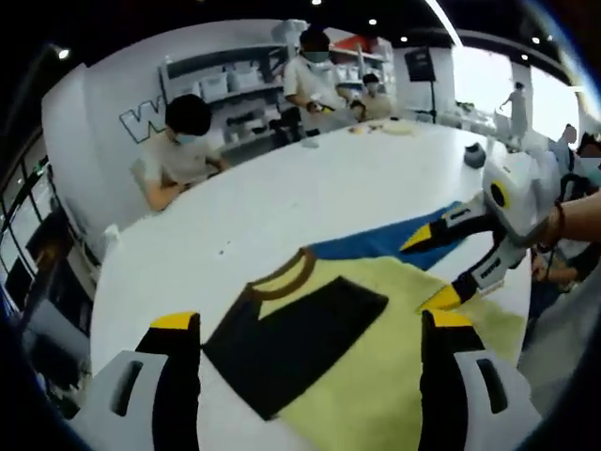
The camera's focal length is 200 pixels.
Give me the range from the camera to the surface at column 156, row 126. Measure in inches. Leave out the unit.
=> 65
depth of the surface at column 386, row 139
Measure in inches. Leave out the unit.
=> 38
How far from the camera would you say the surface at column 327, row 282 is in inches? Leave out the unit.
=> 12
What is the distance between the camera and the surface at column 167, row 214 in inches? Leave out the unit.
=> 26
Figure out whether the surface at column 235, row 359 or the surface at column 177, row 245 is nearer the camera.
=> surface at column 235, row 359
